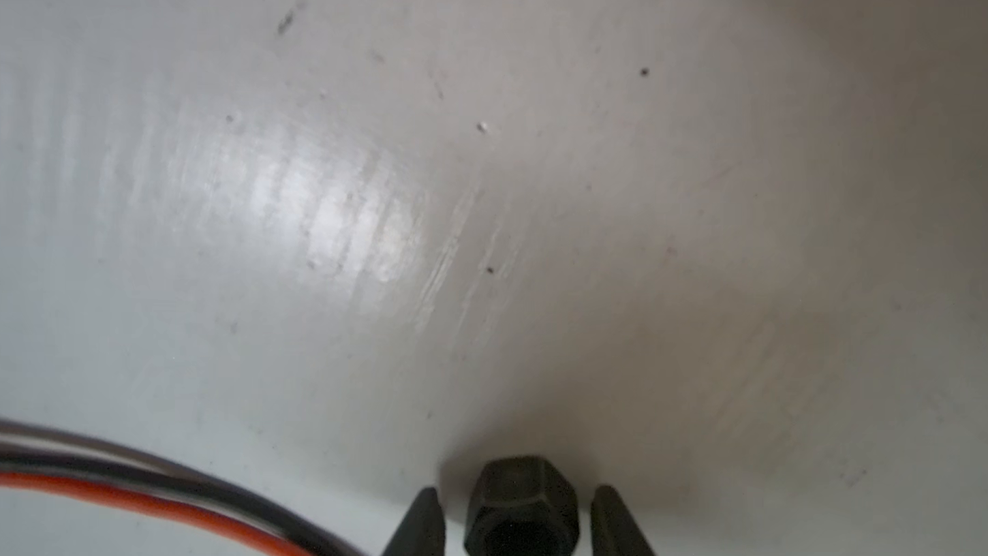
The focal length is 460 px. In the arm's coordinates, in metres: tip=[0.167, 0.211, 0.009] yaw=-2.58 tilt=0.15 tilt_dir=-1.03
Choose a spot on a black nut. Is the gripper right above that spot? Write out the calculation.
Black nut: pixel (522, 516)
Spot straight below the gripper: (516, 516)
Error right in the image ≈ 0.001 m
Error up in the image ≈ 0.008 m
Image right, in the arm's axes = (cos(yaw), sin(yaw)) = (cos(-2.58), sin(-2.58)) = (-0.846, -0.533)
Image up, in the arm's axes = (-sin(yaw), cos(yaw)) = (0.533, -0.846)
Move = error right · image right + error up · image up = 0.001 · (-0.846, -0.533) + 0.008 · (0.533, -0.846) = (0.003, -0.007) m
Target = tip + move = (0.167, 0.211) + (0.003, -0.007) = (0.170, 0.204) m
Distance to move = √(0.003² + (-0.007)²) = 0.008 m
Lined up (within 0.02 m)? 0.008 < 0.02, so yes
